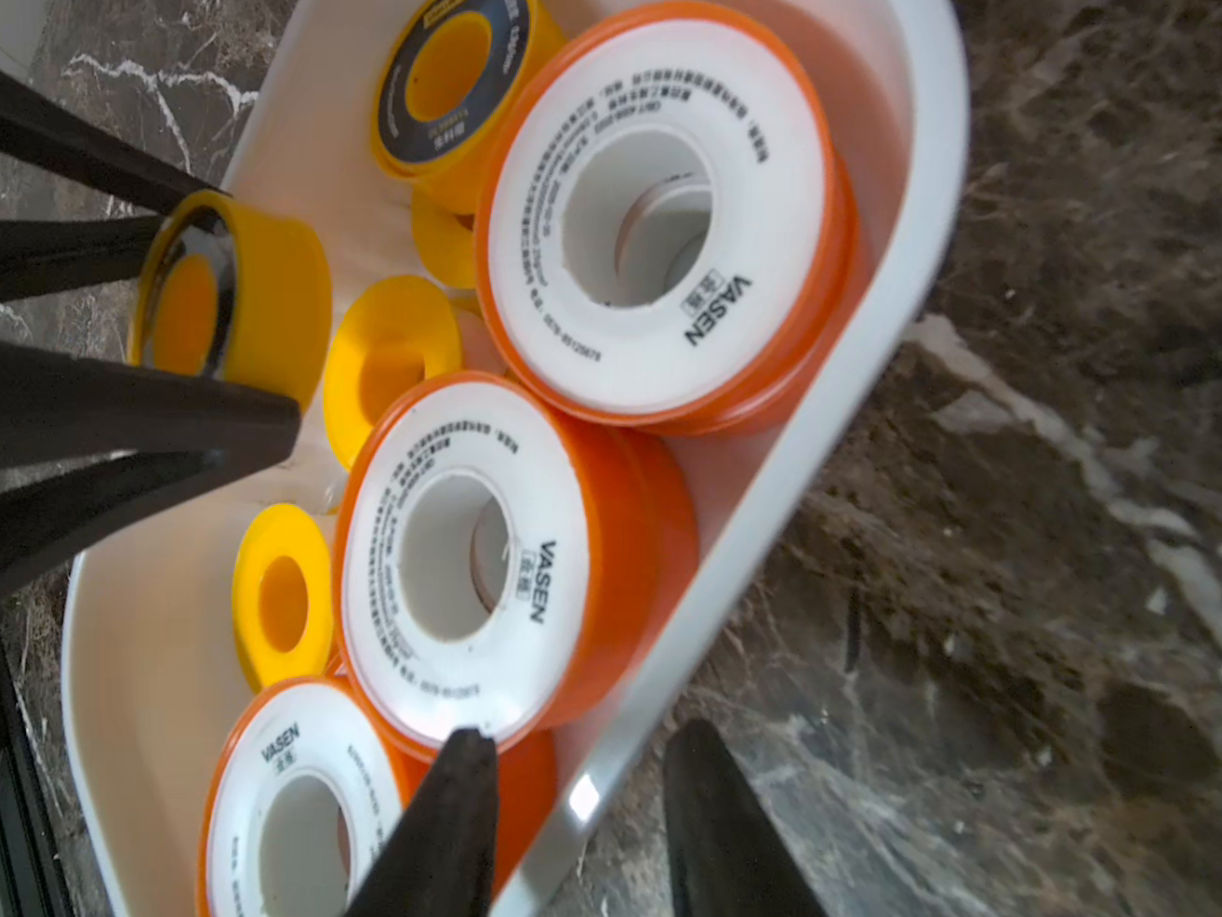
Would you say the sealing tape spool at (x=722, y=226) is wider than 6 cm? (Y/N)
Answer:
Y
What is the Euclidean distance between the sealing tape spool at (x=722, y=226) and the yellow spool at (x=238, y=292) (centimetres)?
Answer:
9.4
